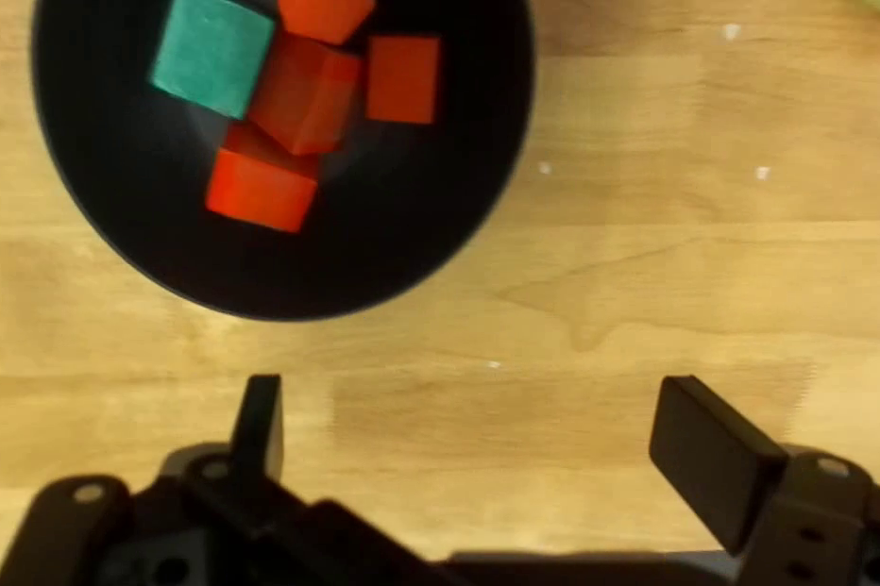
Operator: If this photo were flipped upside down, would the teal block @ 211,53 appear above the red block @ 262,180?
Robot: no
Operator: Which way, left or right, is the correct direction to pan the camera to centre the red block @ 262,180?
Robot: left
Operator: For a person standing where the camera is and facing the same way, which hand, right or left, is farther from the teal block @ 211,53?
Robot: right
